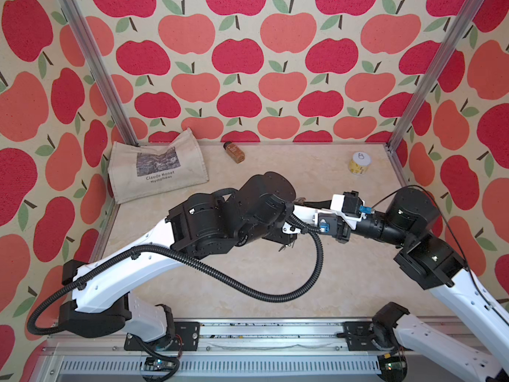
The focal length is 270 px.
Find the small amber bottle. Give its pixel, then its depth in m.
(233, 150), 1.160 m
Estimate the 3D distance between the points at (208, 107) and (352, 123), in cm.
63.6
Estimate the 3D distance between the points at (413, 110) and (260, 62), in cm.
65.4
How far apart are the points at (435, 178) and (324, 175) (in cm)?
39.1
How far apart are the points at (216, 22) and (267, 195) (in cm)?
75.9
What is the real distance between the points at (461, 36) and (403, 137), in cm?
43.3
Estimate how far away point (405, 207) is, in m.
0.45
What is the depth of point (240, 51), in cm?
97.0
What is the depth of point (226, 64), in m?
1.01
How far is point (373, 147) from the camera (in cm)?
123.0
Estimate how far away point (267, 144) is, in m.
1.27
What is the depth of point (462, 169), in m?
0.85
